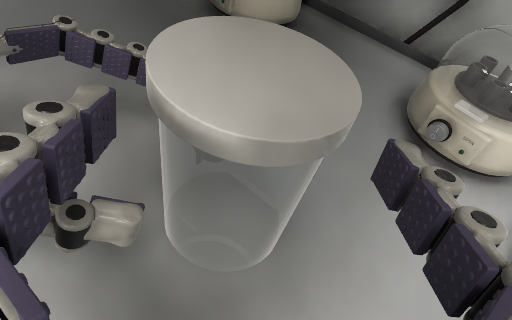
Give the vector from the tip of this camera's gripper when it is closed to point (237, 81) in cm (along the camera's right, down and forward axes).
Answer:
(-0.8, -2.7, 1.4)

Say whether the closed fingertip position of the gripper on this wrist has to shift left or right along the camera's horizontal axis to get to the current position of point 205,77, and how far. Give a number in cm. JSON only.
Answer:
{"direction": "left", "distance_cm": 2.3}

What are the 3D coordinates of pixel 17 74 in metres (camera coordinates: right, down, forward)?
(-0.238, -0.085, 0.341)

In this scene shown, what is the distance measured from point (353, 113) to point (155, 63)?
9.7 cm

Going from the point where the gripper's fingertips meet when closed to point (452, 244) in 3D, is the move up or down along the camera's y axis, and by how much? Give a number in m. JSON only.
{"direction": "down", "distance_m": 0.036}

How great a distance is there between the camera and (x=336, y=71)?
0.620 feet

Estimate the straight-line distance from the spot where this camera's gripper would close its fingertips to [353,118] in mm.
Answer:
50

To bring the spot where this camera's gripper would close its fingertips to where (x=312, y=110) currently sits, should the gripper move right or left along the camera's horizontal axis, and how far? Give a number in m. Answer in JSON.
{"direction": "right", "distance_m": 0.027}

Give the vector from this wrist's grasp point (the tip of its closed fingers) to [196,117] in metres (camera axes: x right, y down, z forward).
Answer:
(-0.023, -0.007, -0.010)

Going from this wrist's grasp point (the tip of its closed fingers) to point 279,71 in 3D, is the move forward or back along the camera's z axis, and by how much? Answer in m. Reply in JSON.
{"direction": "forward", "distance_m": 0.028}

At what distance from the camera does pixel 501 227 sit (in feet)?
0.348

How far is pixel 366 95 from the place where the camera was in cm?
44.6

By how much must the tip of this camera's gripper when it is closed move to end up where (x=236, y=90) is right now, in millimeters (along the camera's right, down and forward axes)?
(-8, -22, 9)

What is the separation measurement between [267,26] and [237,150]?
0.104 meters

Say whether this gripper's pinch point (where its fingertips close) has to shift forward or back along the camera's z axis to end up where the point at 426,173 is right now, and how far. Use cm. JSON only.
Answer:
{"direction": "back", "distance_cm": 2.2}

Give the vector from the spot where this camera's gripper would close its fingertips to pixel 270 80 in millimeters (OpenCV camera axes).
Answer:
(8, -29, 20)

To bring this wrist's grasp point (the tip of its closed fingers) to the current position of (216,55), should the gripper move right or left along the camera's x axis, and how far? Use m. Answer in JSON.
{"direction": "left", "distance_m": 0.019}

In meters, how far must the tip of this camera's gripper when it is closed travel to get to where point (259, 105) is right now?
0.015

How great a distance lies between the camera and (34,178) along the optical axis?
87 mm

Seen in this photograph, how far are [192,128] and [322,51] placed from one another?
0.335 ft
